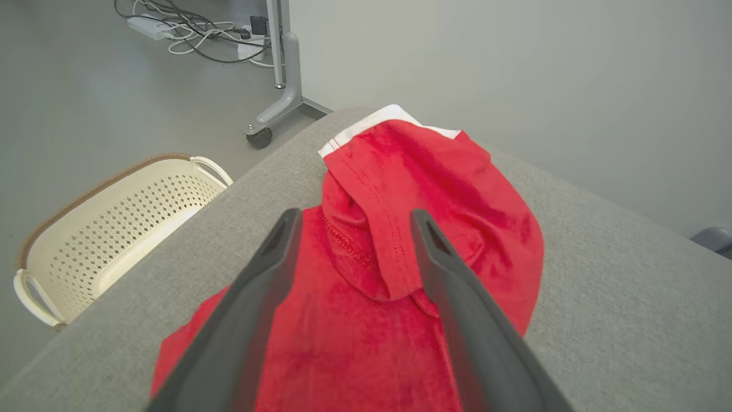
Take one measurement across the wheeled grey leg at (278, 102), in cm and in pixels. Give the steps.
Physical size ≈ 27.0 cm
Opposite edges: (260, 147), (298, 54)
Apparent size = sqrt((298 - 260)^2 + (147 - 54)^2) = 100 px
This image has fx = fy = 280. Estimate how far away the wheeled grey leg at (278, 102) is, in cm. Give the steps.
Distance = focal length * physical size / apparent size = 280 * 27.0 / 100 = 75.6 cm
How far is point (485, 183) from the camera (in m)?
0.205
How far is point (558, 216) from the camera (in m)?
0.253
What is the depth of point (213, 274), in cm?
19.6
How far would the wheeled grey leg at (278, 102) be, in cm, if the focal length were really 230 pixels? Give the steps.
Distance = focal length * physical size / apparent size = 230 * 27.0 / 100 = 62.1 cm
